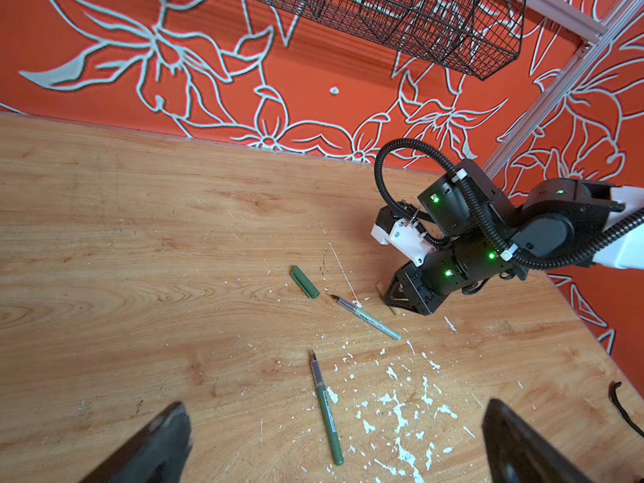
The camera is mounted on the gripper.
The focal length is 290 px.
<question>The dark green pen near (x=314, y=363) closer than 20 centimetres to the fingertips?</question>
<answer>Nope.</answer>
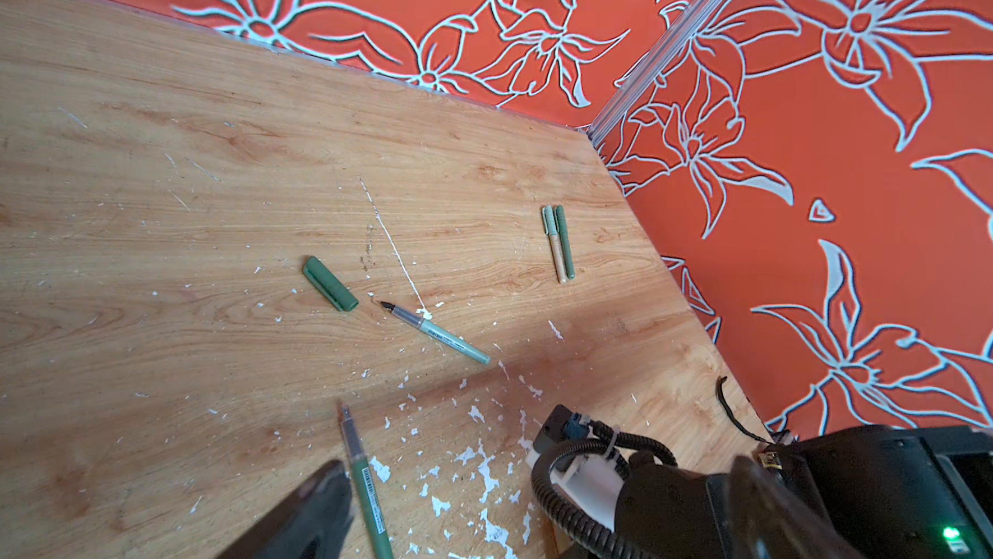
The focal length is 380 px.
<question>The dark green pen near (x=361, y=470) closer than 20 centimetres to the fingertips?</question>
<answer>Nope.</answer>
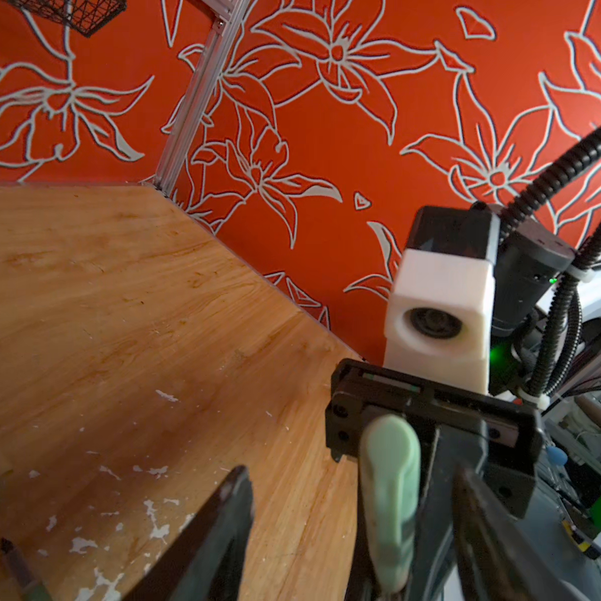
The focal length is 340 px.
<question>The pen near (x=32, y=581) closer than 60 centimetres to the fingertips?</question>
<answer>Yep.</answer>
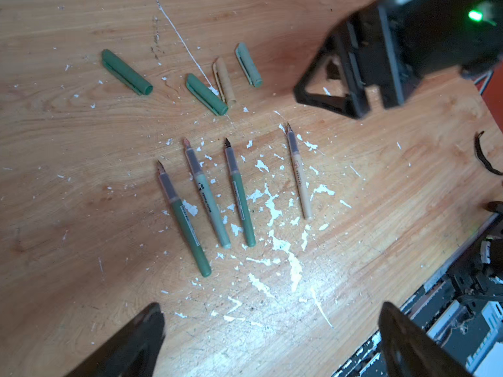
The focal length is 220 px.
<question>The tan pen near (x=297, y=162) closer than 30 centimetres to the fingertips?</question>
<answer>Yep.</answer>
